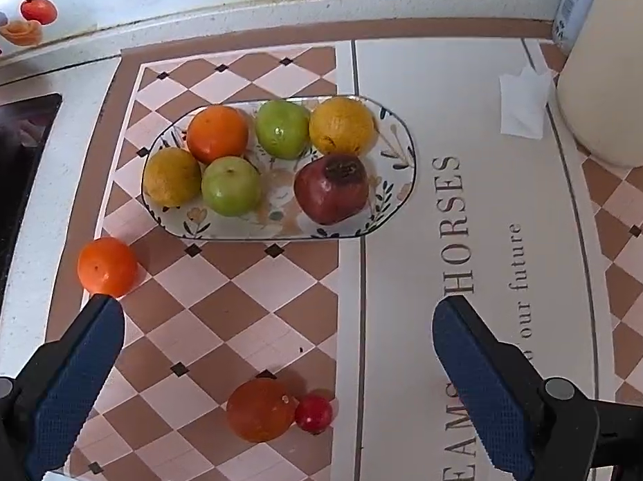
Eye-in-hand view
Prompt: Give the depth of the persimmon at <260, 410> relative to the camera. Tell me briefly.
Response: Close to 29.5 centimetres.

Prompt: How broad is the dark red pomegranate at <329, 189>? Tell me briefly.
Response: Just about 6.5 centimetres.

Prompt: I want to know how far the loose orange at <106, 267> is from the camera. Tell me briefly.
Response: Maybe 38.2 centimetres.

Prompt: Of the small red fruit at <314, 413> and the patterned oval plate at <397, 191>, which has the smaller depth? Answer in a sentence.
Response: The small red fruit is nearer.

